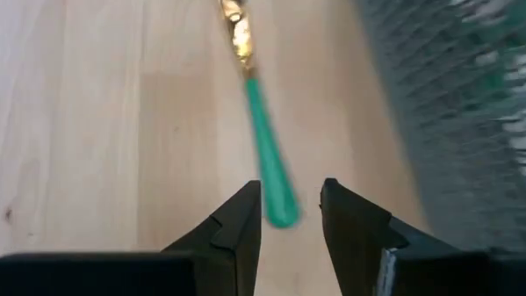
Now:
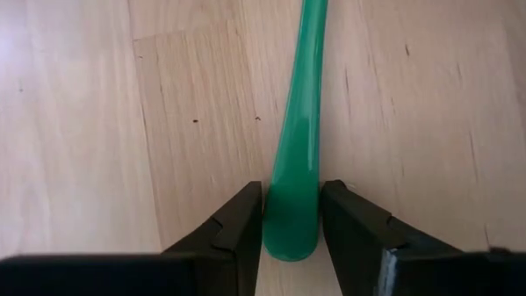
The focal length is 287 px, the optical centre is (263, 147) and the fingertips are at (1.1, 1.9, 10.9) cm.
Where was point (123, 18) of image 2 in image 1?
[136, 60]
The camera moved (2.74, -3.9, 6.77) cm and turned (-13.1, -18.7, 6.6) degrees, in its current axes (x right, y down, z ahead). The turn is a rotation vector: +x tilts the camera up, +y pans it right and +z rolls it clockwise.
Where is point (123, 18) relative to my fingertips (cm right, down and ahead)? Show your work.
Match in image 1: (136, 60)
Lens distortion: small
Corrected for the turn = (136, 60) rotated by (13.1, 18.7, -6.6) degrees = (218, 4)
Parallax in x = 218 - 123 = 95 px
Pixels from centre = 218 - 263 = -45 px
Depth = (focal length · move right - pixels from centre · move ahead) / parallax = (287 · 2.74 - (-45) · 6.77) / 95 = (786.38 - (-304.65)) / 95 = 1091.03 / 95 = 11.5 cm
Right of the camera = (x - centre x) · depth / focal length = (123 - 263) · 11.5 / 287 = -5.6 cm
Down from the camera = (y - centre y) · depth / focal length = (18 - 147) · 11.5 / 287 = -5.2 cm
Offset = (right, down, depth) - fingertips = (-5.6, -5.2, 11.5) - (1.1, 1.9, 10.9) = (-6.7, -7.1, 0.6) cm
Between the fingers? no
